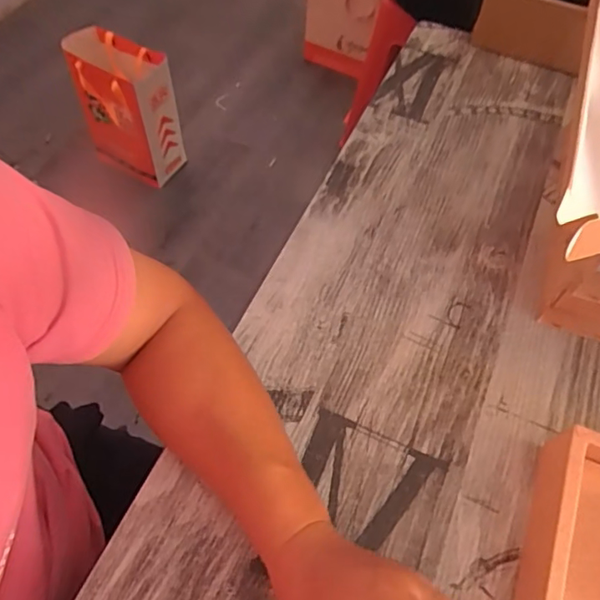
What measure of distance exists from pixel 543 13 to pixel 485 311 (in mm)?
434

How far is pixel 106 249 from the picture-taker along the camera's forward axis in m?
0.349

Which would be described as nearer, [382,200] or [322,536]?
[322,536]

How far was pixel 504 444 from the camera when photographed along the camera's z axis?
1.446 ft

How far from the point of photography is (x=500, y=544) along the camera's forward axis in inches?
15.78

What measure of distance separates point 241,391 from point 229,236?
3.824ft

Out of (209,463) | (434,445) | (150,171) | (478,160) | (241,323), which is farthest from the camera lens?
(150,171)

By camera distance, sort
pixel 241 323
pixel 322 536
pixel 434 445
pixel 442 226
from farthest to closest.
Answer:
pixel 442 226
pixel 241 323
pixel 434 445
pixel 322 536

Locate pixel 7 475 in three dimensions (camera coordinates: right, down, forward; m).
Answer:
(-0.165, 0.099, 0.294)

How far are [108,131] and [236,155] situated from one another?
1.268ft

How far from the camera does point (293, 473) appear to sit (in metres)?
0.358

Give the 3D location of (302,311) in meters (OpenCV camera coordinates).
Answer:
(0.002, 0.011, 0.500)

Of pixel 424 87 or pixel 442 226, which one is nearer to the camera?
pixel 442 226

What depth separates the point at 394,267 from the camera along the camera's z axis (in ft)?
1.739

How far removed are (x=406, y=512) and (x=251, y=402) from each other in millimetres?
152

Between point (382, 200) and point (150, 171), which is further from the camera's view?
point (150, 171)

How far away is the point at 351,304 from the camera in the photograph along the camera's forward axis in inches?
19.98

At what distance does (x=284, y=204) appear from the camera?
5.027 feet

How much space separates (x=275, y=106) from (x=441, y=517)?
1587 millimetres

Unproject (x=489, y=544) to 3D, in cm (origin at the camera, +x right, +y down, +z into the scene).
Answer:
(14.6, 18.8, 40.1)

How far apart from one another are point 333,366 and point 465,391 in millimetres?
118

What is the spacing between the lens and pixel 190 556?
0.389m

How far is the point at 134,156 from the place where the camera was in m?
1.544
